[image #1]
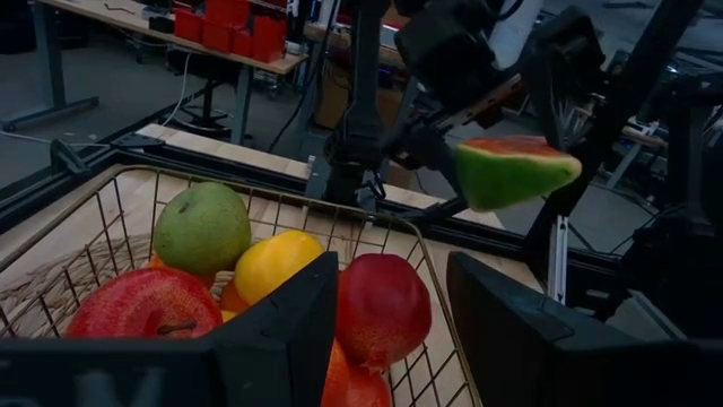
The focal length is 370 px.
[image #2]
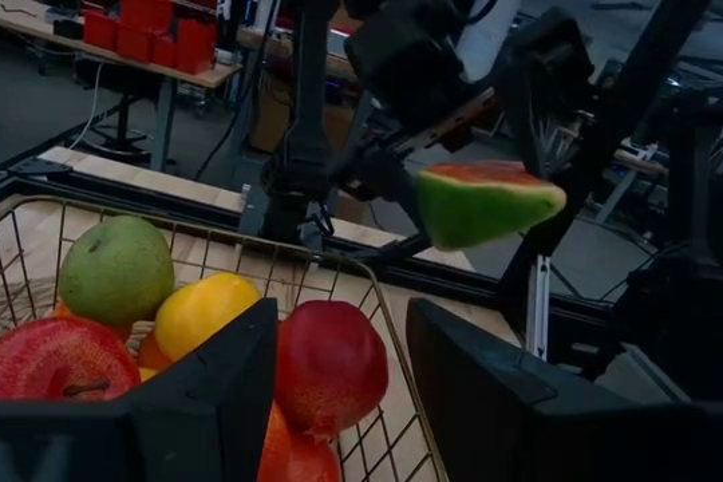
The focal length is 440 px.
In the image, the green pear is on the left.
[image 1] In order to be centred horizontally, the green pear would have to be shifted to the right.
